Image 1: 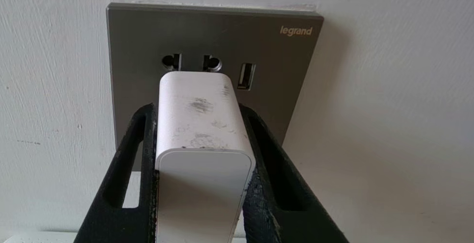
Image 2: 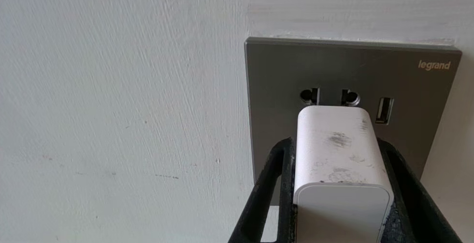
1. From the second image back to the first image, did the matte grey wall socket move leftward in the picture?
Yes
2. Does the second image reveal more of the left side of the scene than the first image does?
Yes
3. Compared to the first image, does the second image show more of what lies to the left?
Yes
